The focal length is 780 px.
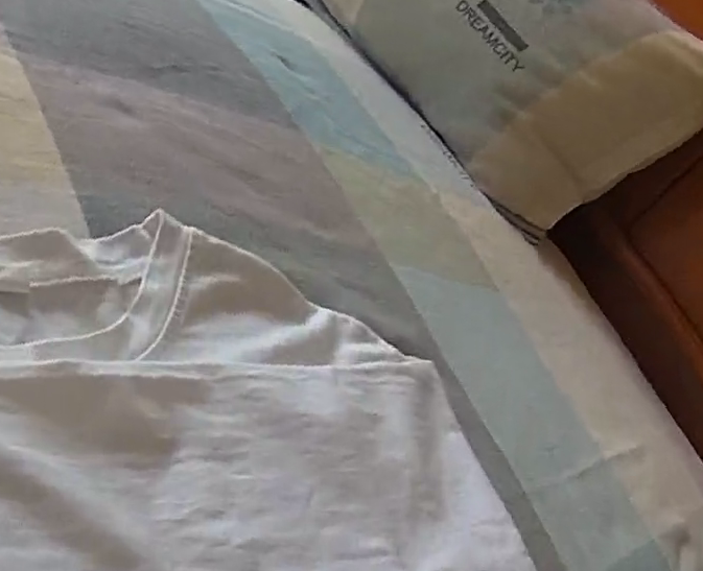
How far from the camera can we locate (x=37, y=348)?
248mm

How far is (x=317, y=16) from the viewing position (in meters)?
0.99

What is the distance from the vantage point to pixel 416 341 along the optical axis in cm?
46.5

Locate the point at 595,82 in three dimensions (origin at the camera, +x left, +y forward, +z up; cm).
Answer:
(-27.0, 80.1, 22.4)

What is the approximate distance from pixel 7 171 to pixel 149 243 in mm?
70

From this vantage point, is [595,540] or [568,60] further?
[568,60]

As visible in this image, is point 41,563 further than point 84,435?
No

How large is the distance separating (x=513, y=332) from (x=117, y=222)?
0.37m

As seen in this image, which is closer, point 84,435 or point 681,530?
point 84,435

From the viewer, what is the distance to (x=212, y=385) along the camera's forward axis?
11.62 inches

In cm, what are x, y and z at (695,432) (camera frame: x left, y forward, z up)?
(-40.5, 83.0, -14.9)

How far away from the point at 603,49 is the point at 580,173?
141 mm

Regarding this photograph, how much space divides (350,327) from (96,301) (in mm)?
154

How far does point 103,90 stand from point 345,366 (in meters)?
0.21

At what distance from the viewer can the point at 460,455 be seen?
384 millimetres

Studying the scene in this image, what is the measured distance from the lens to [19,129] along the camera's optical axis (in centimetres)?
33.4

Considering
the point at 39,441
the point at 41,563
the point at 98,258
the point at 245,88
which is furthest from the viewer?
the point at 245,88

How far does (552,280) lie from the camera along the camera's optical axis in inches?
31.72

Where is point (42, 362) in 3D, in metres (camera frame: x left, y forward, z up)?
(0.102, 0.242, -0.024)

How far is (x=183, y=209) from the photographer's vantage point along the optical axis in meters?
0.38

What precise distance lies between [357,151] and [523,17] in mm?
322

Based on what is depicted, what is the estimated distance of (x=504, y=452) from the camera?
0.45 meters

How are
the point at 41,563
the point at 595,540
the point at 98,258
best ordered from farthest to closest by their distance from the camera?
the point at 595,540 > the point at 98,258 > the point at 41,563
